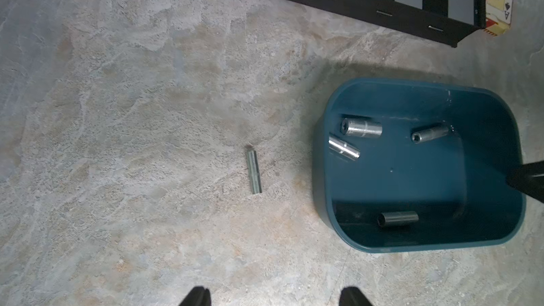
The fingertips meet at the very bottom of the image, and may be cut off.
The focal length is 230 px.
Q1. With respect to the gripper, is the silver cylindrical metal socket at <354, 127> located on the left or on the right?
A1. right

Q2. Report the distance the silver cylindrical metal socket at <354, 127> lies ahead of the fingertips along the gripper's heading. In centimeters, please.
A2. 20.6 centimeters

